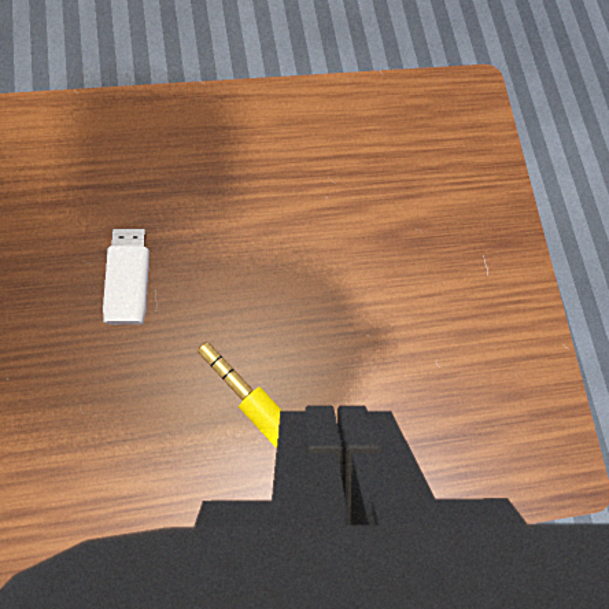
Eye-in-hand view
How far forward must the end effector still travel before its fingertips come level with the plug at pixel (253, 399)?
Around 7.6 centimetres to go.
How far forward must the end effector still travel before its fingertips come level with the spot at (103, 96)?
Around 14.2 centimetres to go.
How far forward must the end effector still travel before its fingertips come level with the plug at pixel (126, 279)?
Around 9.8 centimetres to go.
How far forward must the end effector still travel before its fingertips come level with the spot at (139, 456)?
Around 7.7 centimetres to go.
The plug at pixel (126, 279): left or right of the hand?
Pretty sure it's left.
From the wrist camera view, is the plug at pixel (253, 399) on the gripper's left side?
Yep.
